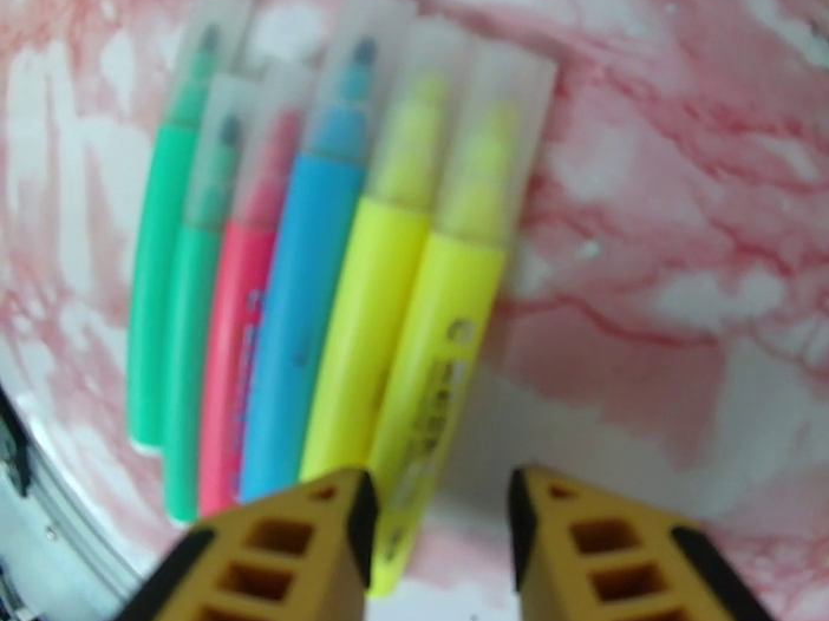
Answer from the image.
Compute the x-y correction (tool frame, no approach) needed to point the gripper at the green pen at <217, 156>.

6cm left, 6cm up

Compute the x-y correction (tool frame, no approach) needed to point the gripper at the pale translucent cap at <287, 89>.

4cm left, 7cm up

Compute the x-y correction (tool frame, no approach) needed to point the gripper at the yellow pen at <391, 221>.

1cm left, 5cm up

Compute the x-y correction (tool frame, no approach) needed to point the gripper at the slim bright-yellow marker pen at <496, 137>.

1cm right, 6cm up

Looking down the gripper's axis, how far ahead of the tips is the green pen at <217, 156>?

About 5cm

